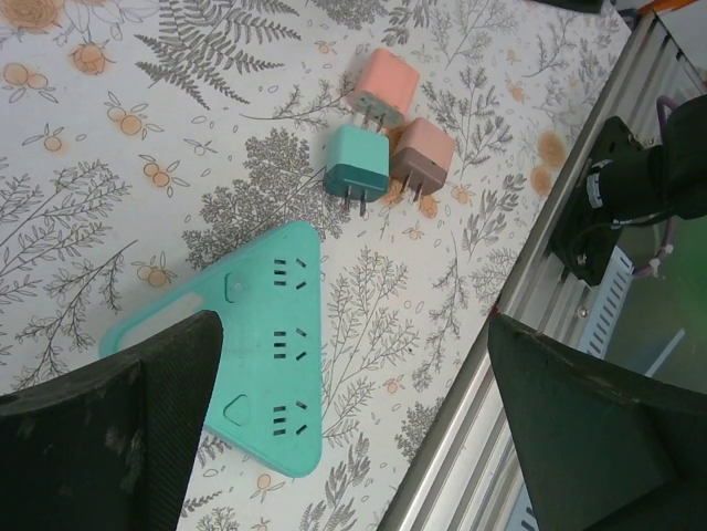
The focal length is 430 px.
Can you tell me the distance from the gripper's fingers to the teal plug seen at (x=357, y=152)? Roughly 18 cm.
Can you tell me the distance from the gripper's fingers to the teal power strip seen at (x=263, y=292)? Roughly 11 cm.
